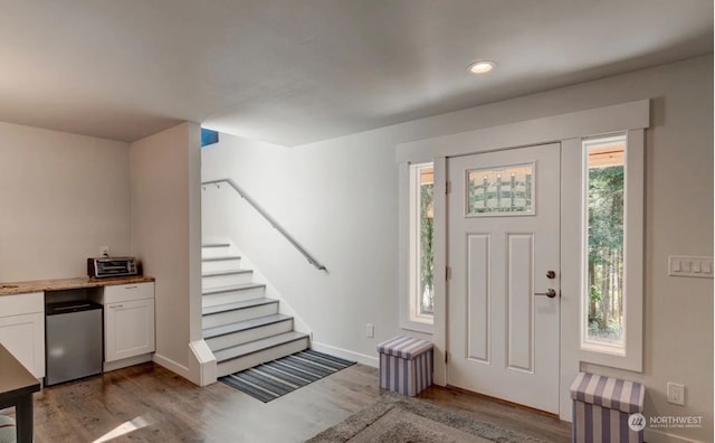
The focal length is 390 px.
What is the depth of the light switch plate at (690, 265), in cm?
226.6
